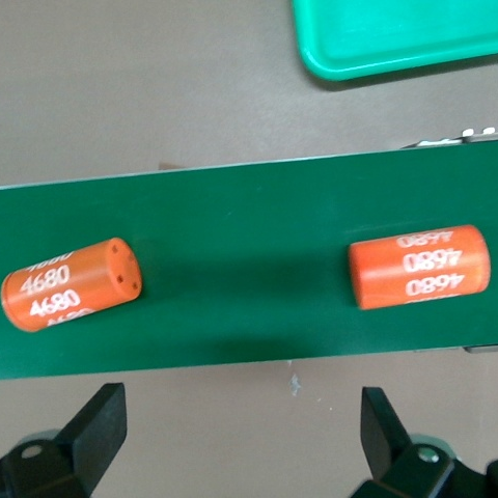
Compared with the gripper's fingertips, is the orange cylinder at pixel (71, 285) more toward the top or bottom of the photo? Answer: top
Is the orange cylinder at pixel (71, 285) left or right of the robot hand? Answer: left
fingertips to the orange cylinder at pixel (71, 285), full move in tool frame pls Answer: left by 12.3 cm, up by 2.4 cm, forward by 10.7 cm
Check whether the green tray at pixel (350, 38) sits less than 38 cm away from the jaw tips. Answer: yes
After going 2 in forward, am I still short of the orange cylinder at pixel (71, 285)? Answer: yes
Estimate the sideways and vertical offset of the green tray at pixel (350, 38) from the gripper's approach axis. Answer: right by 7.7 cm, up by 21.5 cm
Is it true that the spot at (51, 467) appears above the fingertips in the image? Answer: no
